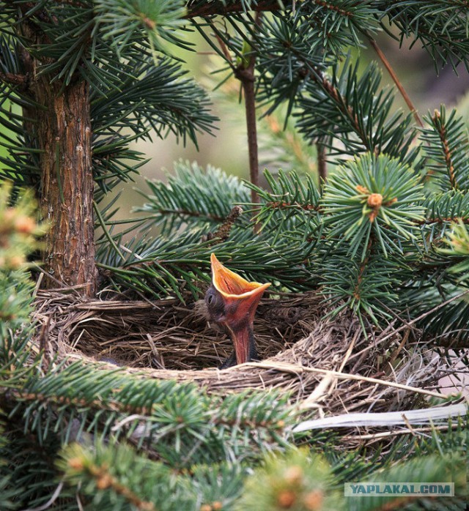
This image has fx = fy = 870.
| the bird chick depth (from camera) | 42.5 centimeters |
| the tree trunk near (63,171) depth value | 37.6 centimeters |
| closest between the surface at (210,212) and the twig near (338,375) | the twig near (338,375) |
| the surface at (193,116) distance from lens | 46.4 centimeters |
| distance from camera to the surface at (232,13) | 35.2 centimeters |
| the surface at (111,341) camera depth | 43.7 centimeters |
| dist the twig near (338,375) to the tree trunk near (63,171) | 14.6 centimeters |
